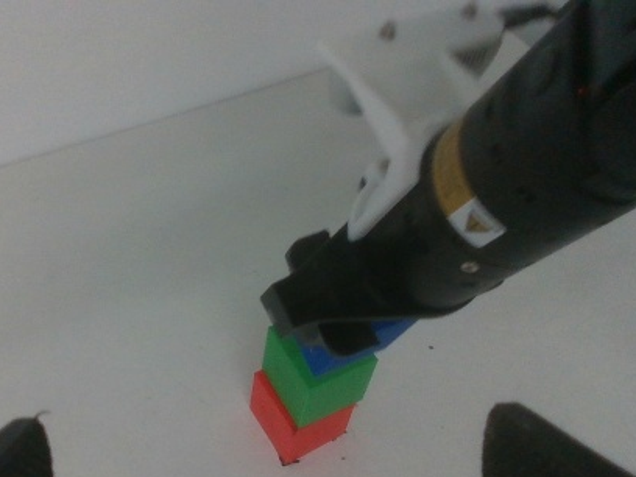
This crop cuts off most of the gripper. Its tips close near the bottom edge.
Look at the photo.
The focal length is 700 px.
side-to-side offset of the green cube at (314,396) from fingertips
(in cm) 3.7cm to the right
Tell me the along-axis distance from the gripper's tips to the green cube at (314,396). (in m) 0.269m
